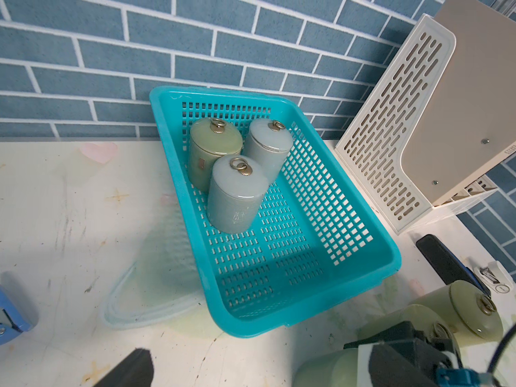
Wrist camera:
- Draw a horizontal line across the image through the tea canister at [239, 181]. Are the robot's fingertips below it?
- yes
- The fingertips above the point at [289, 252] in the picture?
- no
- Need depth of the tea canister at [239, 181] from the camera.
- 0.306 m
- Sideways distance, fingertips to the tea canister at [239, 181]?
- left 0.029 m
